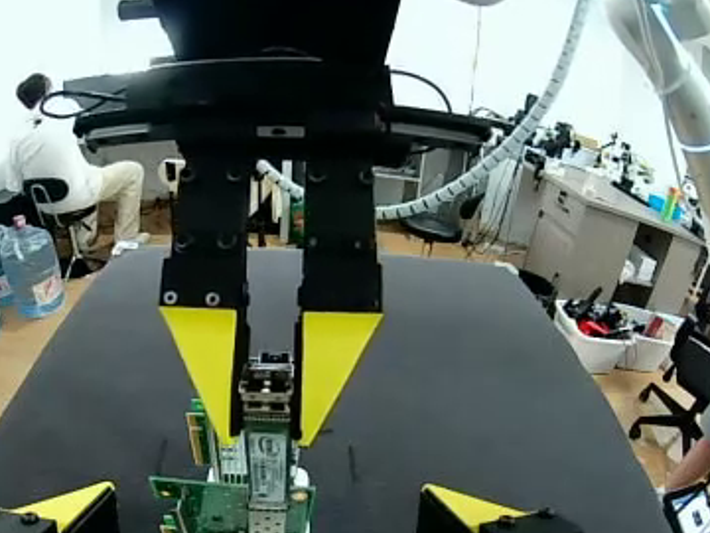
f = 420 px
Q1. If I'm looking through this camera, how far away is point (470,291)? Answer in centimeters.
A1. It's roughly 62.6 centimeters from the lens.

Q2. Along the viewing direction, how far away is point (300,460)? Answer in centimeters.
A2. It's about 31.5 centimeters away.

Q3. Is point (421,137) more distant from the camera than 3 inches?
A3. Yep.

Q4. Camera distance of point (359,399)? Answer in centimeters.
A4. 39.2 centimeters, roughly.

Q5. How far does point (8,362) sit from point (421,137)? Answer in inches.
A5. That's roughly 72.2 inches.

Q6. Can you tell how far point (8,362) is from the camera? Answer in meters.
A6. Somewhere near 1.228 meters.

